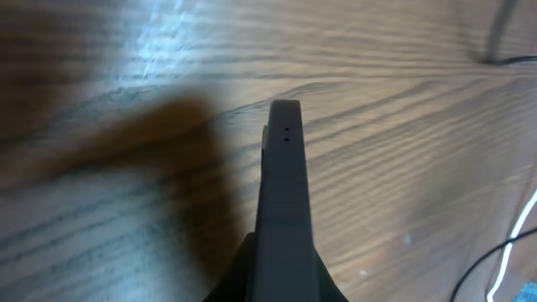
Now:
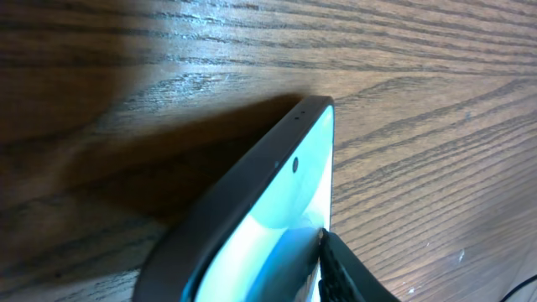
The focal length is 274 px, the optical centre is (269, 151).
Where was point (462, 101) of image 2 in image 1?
[378, 100]
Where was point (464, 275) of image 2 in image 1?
[415, 258]
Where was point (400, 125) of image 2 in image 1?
[321, 122]
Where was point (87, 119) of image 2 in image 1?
[40, 125]
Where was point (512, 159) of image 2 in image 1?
[438, 149]
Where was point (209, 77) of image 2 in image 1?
[140, 89]
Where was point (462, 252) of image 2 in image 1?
[408, 235]
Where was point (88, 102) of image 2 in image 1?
[40, 112]
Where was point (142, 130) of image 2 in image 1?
[87, 133]
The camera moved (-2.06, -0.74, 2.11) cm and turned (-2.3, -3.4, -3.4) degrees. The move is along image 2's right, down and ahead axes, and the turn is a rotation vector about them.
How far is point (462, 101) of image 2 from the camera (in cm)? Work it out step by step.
In image 1: (378, 100)
Lens distortion: small
Without the rotation = (378, 100) rotated by (2.3, 3.4, 3.4) degrees = (402, 94)
Parallax in x = 402 - 462 = -60 px
Pixels from centre = 402 - 269 = 133 px
Depth = (focal length × move right - pixels from centre × move ahead) / parallax = (274 × (-2.06) - 133 × 2.11) / (-60) = (-564.44 - 280.63) / (-60) = -845.07 / (-60) = 14.1 cm
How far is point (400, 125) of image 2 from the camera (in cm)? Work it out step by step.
In image 1: (321, 122)
Lens distortion: small
Without the rotation = (321, 122) rotated by (2.3, 3.4, 3.4) degrees = (340, 114)
Parallax in x = 340 - 400 = -60 px
Pixels from centre = 340 - 269 = 71 px
Depth = (focal length × move right - pixels from centre × move ahead) / parallax = (274 × (-2.06) - 71 × 2.11) / (-60) = (-564.44 - 149.81) / (-60) = -714.25 / (-60) = 11.9 cm
